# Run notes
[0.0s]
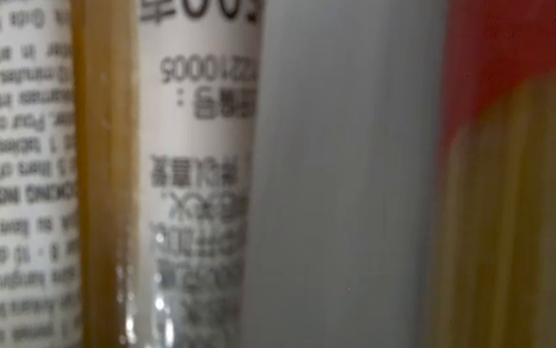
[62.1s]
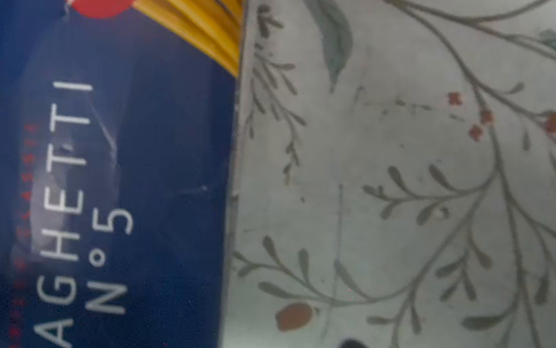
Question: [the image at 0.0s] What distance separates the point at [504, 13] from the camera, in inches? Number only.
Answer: 5.3

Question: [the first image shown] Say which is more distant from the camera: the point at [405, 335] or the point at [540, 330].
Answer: point at [405, 335]

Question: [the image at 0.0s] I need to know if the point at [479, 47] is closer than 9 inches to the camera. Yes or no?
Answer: yes

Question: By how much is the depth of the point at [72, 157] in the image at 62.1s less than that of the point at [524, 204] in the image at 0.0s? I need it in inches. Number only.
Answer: 1.5

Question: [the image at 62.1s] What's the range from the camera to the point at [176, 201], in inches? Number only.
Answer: 3.7

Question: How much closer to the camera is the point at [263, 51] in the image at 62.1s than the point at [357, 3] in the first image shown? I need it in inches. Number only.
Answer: 1.6

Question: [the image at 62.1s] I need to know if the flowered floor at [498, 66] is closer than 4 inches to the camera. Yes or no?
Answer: no

